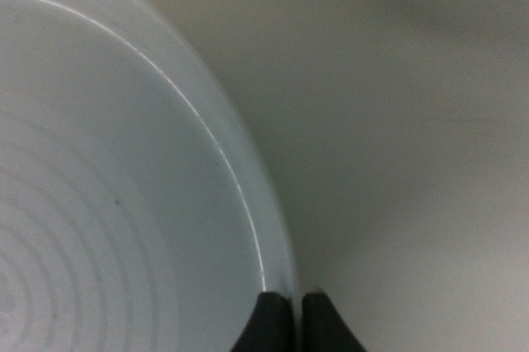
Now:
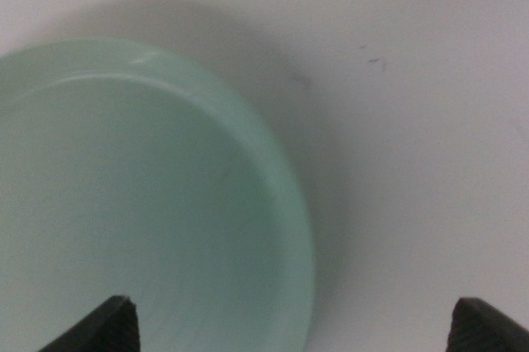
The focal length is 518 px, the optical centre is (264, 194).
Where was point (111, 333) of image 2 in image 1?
on the gripper
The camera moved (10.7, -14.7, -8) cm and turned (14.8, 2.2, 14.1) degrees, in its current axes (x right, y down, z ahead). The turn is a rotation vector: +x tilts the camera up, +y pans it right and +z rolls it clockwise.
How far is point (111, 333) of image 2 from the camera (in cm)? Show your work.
In image 1: it moves with the camera, so can't triangulate
Depth ≈ 10.1 cm
